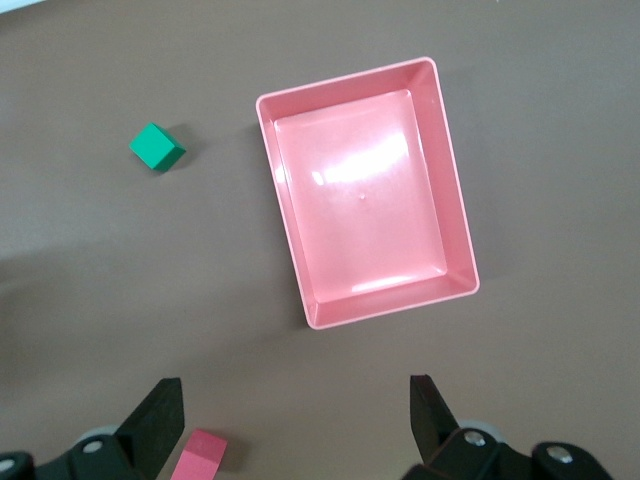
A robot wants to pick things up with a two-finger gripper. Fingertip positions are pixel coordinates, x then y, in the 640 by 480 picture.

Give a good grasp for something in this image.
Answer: [[161, 176], [162, 121]]

